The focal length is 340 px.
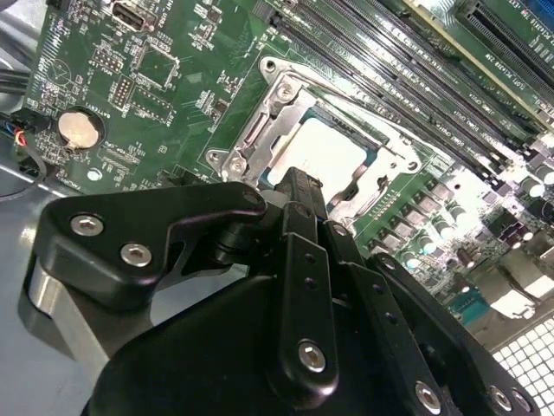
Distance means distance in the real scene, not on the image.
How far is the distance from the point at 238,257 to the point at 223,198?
2.0 cm

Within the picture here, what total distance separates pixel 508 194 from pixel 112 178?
0.766 ft

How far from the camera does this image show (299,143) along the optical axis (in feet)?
0.58

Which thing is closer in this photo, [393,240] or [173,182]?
[173,182]

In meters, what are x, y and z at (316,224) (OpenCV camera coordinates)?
(0.014, 0.006, 0.122)

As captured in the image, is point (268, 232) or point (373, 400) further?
point (268, 232)

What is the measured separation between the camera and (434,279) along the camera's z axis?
237mm

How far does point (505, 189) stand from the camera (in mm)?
179

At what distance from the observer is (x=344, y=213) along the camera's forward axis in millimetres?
195

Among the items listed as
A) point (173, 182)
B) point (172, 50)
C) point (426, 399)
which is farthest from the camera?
point (173, 182)

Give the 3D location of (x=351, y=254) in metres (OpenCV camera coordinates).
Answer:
(0.025, 0.016, 0.113)

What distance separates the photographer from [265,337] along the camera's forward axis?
71 mm

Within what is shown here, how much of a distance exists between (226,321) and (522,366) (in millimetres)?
219

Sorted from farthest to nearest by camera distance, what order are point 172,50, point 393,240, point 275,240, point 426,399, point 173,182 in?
point 393,240, point 173,182, point 172,50, point 275,240, point 426,399

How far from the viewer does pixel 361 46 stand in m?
0.16

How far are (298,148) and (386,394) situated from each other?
5.13 inches

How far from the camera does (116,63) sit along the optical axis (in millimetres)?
164

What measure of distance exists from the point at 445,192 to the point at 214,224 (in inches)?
5.95

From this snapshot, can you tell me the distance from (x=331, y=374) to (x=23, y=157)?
20.4 centimetres

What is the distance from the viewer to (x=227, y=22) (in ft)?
0.51

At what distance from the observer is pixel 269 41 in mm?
159

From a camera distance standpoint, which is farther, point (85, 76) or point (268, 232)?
point (85, 76)

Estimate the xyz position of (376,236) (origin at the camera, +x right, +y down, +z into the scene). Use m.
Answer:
(0.064, 0.019, 0.218)
